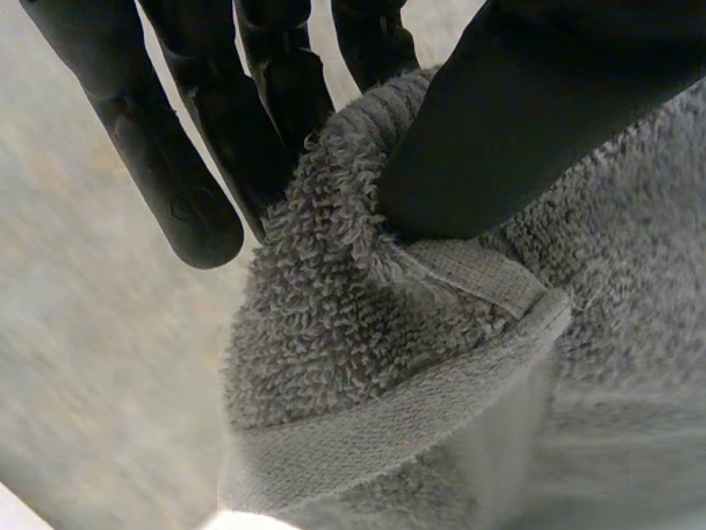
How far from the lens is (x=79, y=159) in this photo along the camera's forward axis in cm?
59.6

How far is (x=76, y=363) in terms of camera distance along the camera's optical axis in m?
0.608

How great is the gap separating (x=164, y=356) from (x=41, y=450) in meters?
0.169

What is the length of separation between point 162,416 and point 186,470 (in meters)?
0.075

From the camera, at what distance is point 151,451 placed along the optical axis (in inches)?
25.04

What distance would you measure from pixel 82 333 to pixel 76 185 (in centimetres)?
16.9

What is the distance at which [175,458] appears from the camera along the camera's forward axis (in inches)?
25.38

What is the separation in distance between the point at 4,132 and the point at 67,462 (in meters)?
0.379

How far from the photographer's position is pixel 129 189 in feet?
2.010

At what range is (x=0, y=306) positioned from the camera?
583mm

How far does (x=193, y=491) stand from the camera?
65.2cm

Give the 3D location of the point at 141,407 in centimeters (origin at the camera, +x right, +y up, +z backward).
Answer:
(-25.1, -16.9, -63.0)

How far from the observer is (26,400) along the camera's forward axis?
0.595 meters

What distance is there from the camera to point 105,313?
0.613 meters

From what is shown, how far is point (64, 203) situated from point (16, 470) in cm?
30.7

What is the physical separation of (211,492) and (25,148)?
0.458 m

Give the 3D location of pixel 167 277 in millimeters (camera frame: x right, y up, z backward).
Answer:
(-220, -15, -630)

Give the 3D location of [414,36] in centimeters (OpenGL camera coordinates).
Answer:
(8.2, 30.3, -70.0)
